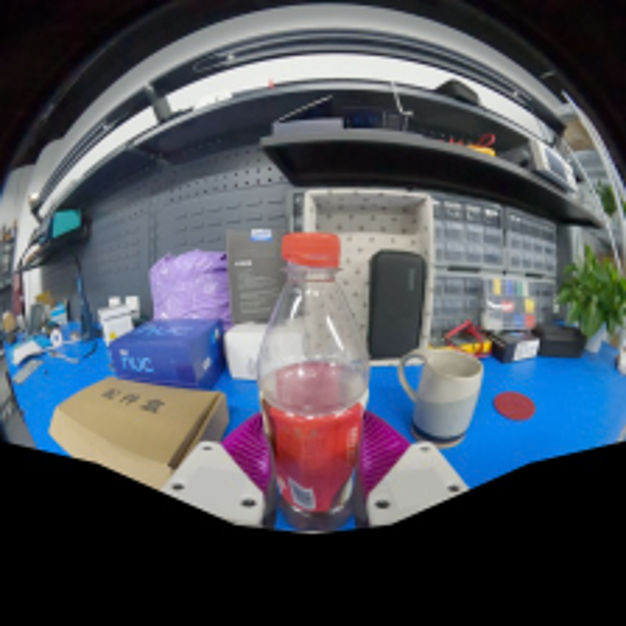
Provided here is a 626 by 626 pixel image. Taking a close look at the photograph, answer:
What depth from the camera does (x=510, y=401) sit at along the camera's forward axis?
0.288 m

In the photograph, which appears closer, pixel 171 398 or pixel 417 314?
pixel 171 398

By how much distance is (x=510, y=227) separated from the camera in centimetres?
46.3

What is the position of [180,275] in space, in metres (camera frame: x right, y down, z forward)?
(-0.302, -0.082, 0.487)

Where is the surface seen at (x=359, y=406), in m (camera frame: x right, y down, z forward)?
(0.022, 0.047, 0.114)

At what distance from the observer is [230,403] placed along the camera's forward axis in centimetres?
36.4

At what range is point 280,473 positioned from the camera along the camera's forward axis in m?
0.128

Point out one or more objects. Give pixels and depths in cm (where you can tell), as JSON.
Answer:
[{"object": "plant", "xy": [593, 292]}, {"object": "blue box", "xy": [171, 353], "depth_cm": 33.6}, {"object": "red disc", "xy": [515, 406]}, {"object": "clear plastic bottle", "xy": [314, 378]}, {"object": "purple bag", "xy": [191, 286], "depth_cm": 49.5}, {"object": "brown cardboard box", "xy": [138, 423], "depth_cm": 19.1}]

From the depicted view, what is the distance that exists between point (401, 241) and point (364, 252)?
0.085 meters

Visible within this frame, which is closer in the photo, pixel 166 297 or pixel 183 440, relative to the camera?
pixel 183 440

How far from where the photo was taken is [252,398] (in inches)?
15.07

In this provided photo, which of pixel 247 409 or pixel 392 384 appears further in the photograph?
pixel 392 384

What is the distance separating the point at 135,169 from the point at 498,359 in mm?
1374

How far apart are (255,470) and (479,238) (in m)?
0.646

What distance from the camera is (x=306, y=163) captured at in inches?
19.48

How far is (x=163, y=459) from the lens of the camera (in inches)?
5.93

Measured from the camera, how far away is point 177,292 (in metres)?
0.495

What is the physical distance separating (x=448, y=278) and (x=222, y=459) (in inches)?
23.09
